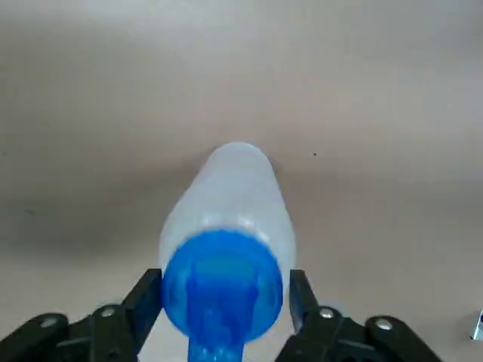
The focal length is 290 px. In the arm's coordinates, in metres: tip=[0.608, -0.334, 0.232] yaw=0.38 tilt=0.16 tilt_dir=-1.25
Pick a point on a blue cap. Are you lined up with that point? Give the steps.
Blue cap: at (223, 290)
Going straight down, the gripper lands at: (227, 280)
Offset right in the picture: about 0.001 m
Offset up in the picture: about 0.018 m (as if seen from straight overhead; perspective puts the point's pixel below the landing spot)
Picture right, in the arm's axes = (cos(yaw), sin(yaw)) = (cos(0.38), sin(0.38)) = (0.929, 0.371)
Picture up, in the arm's axes = (-sin(yaw), cos(yaw)) = (-0.371, 0.929)
Move = offset right * picture right + offset up * picture up = 0.001 * (0.929, 0.371) + 0.018 * (-0.371, 0.929) = (-0.006, 0.017) m
Goal = tip + move = (0.608, -0.334) + (-0.006, 0.017) = (0.602, -0.317) m
Distance to move = sqrt((-0.006)^2 + 0.017^2) = 0.018 m
Lined up (within 0.02 m)? 0.018 < 0.02, so yes
